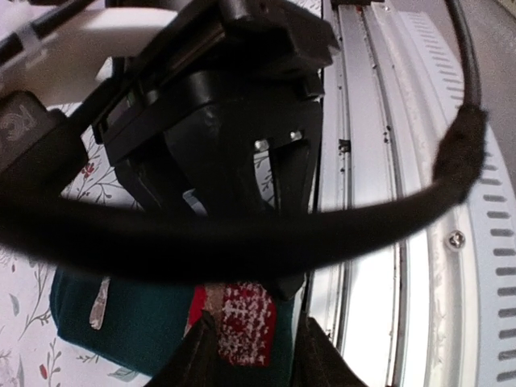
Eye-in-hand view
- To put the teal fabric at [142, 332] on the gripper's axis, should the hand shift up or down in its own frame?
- down
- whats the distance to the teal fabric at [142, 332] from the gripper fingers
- around 6.5 centimeters
